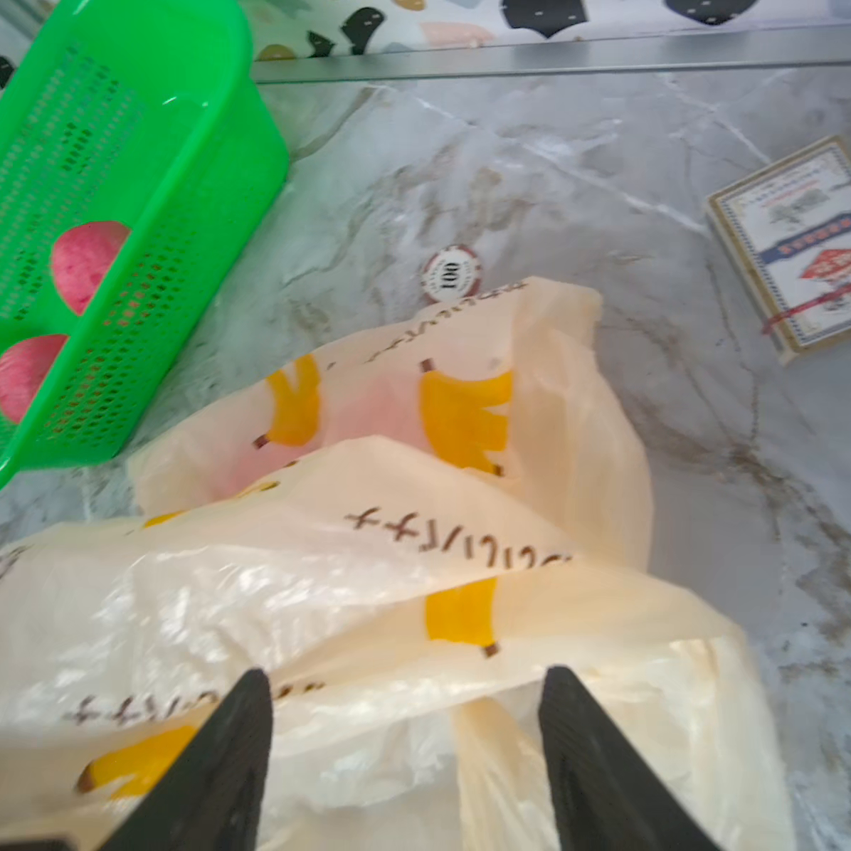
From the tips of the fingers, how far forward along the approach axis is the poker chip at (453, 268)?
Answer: That'd be 10.4 inches.
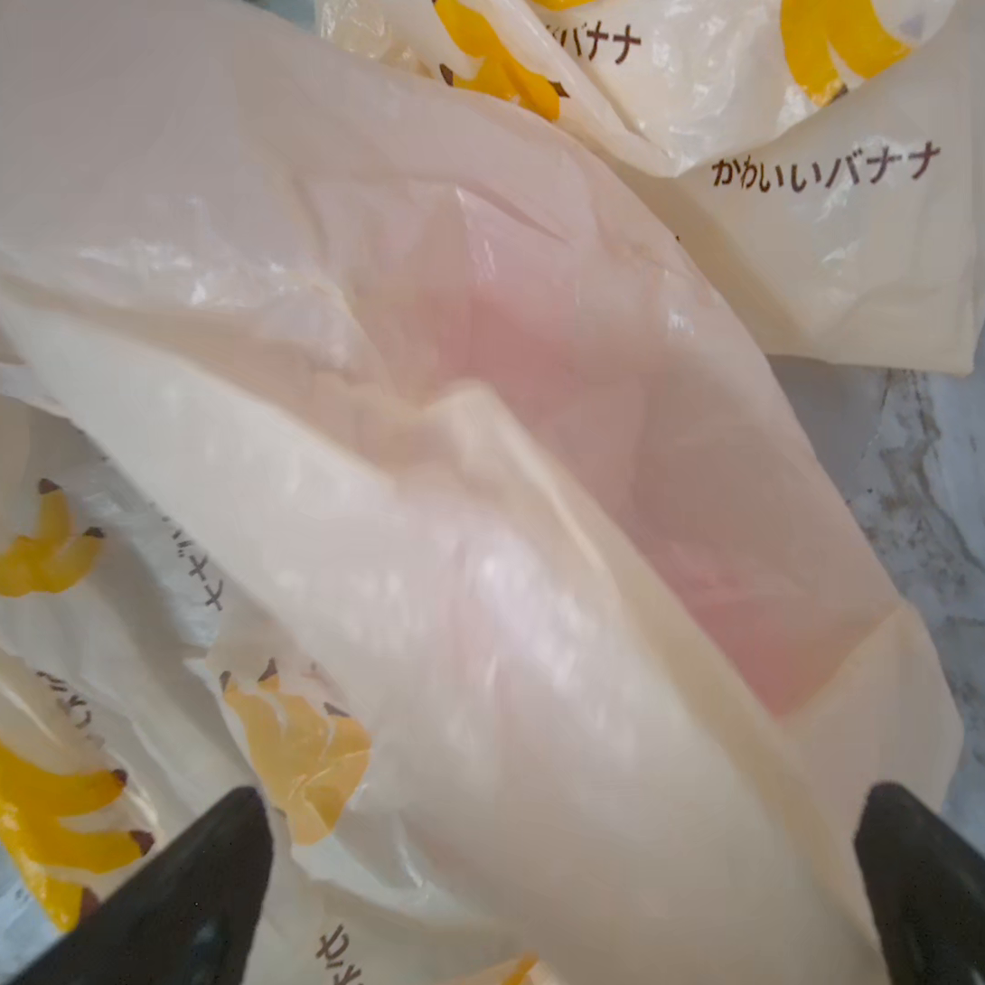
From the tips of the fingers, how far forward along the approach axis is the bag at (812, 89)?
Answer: That'd be 5.1 inches.
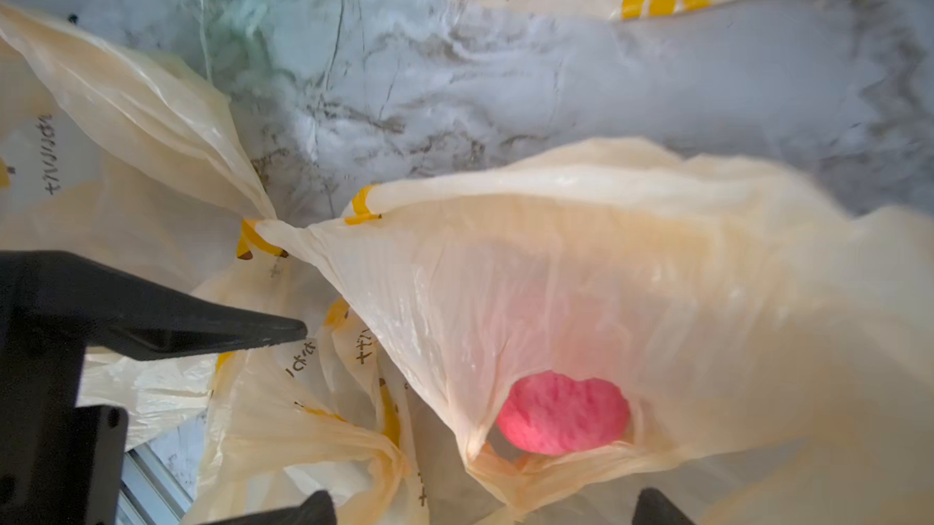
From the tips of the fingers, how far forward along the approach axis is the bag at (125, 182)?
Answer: That'd be 8.6 inches.
